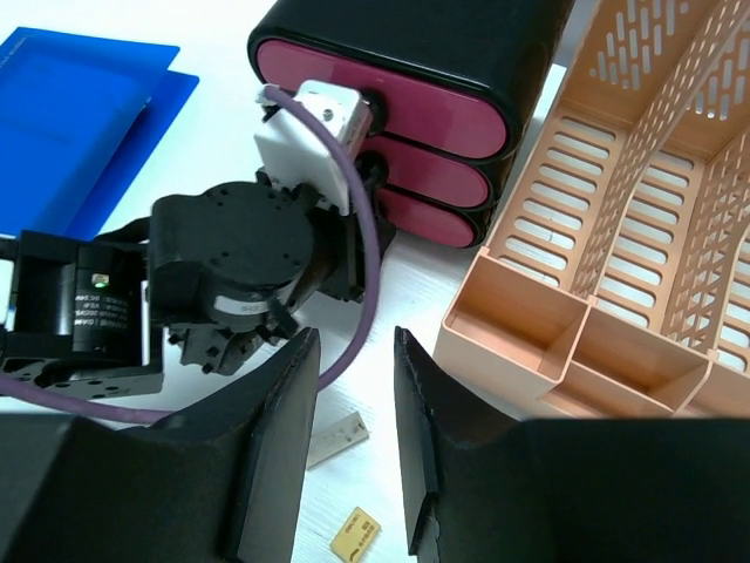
- Is the small yellow eraser at a distance of less than 0.4 meters from the tips of the gripper fingers?
= Yes.
